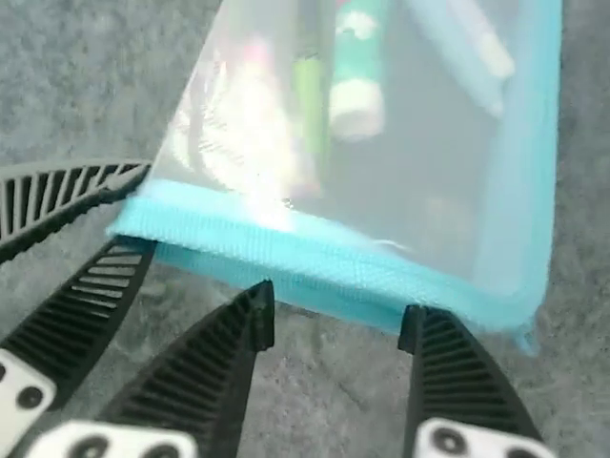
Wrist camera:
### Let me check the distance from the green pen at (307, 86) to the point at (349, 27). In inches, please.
~1.2 inches.

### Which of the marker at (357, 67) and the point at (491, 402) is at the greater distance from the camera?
The marker at (357, 67).

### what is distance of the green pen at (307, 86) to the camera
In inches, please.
~7.0 inches.

